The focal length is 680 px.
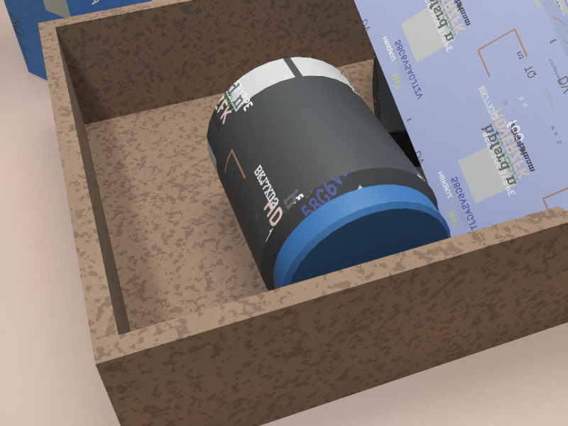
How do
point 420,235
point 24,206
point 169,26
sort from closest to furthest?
point 420,235 < point 24,206 < point 169,26

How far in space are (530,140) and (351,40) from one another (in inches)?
8.97

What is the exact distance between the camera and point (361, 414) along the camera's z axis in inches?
11.74

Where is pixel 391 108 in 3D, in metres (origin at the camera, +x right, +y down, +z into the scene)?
(0.064, -0.063, 0.409)

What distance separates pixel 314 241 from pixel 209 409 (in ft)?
0.263

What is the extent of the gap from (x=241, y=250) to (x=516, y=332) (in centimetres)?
14.5

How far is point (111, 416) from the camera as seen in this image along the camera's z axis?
30.3 centimetres

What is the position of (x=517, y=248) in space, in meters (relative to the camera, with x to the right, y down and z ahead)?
(0.094, 0.014, 0.273)

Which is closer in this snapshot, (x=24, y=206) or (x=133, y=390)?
(x=133, y=390)

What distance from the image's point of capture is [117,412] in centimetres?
25.6

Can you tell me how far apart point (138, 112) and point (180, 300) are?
0.173 metres

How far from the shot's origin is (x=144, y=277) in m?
0.358

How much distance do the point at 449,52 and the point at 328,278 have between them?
0.398 feet

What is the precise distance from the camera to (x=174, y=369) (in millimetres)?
250

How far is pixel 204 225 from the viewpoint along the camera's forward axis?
0.384 metres

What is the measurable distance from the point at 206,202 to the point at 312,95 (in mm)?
109

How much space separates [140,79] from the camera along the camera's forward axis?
0.451m

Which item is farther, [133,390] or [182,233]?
[182,233]

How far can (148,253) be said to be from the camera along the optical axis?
37.0cm

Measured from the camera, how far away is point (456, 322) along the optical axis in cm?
29.5

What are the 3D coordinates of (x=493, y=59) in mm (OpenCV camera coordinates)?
(90, -66, 293)

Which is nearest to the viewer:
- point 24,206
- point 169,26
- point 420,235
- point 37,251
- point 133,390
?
point 133,390

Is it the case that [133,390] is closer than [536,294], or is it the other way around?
[133,390]
